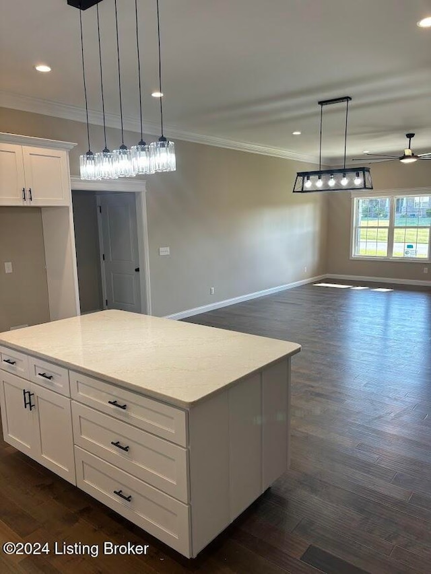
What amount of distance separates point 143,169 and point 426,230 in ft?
28.1

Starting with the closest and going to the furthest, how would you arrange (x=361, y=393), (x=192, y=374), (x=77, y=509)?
(x=192, y=374), (x=77, y=509), (x=361, y=393)

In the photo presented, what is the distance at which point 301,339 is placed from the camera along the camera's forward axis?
550 cm

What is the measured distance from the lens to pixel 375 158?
9.53 metres

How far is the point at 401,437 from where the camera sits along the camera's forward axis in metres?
3.04

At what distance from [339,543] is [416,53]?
3724mm

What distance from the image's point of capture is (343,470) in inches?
104

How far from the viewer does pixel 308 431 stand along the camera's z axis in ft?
10.3

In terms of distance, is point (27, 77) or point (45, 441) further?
point (27, 77)

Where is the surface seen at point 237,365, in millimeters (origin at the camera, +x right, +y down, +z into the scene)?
(111, 401, 2082)

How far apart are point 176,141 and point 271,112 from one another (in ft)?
5.28

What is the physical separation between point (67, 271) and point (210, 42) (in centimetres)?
279

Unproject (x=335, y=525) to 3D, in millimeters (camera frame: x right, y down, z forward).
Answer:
(640, 1273, 2180)

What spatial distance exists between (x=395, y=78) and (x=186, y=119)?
266 cm

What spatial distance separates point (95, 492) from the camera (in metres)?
2.22

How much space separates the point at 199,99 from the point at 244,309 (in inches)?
148

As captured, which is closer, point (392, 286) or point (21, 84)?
point (21, 84)

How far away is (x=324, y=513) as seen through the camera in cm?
228

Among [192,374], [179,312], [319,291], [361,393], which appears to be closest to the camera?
[192,374]

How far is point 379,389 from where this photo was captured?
387cm

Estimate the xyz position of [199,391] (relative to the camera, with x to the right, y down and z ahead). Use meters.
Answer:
(-0.07, 0.45, 1.77)

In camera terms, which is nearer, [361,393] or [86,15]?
[86,15]

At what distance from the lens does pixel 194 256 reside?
6.84 m
